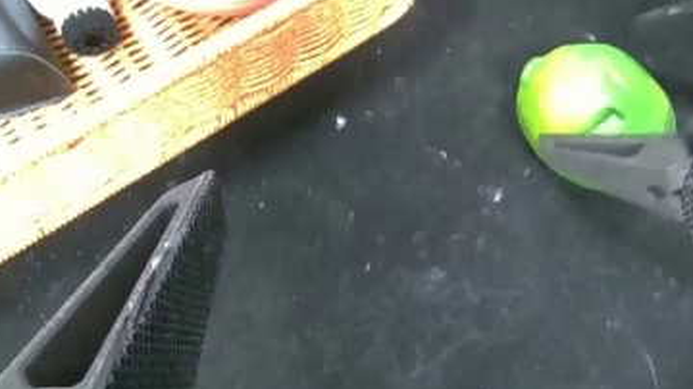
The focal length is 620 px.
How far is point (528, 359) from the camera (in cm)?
30.1
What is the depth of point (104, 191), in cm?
29.4
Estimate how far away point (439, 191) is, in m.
0.32
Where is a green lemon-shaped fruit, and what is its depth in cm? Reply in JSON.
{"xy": [590, 91], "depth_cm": 28.9}
